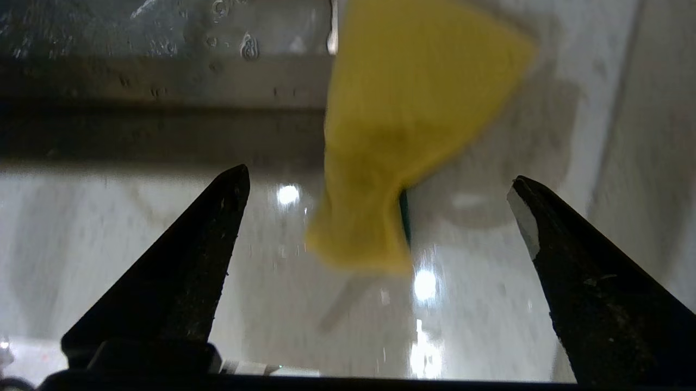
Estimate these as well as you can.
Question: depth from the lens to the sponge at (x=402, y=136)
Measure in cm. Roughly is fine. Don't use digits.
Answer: twelve centimetres

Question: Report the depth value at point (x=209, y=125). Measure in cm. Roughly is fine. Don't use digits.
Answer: fifteen centimetres

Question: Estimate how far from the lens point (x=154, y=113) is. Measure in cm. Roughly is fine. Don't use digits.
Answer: fifteen centimetres

